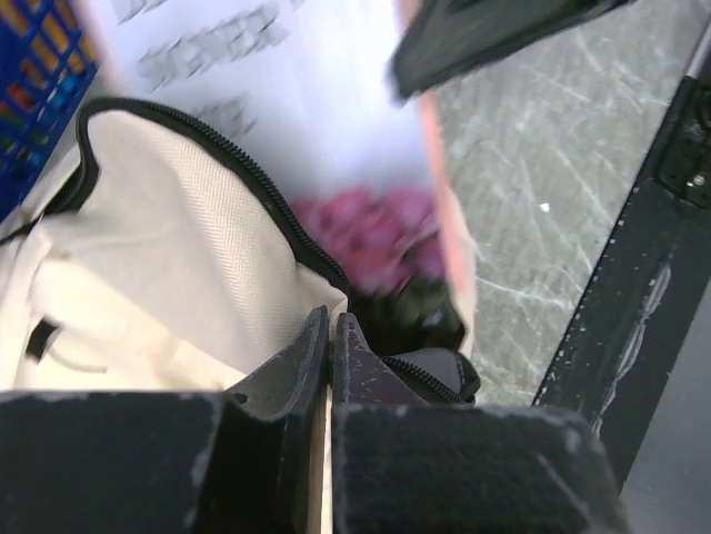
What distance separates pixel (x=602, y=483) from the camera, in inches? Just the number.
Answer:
1.2
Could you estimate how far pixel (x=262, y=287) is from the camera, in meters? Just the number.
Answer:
0.145
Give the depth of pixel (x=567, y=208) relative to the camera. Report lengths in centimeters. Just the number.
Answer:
41.7
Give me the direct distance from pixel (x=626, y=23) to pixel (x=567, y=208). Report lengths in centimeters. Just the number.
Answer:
20.2
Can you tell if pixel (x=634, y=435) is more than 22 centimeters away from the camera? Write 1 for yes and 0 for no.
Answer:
1
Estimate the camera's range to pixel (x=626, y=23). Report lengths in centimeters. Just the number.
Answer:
43.4
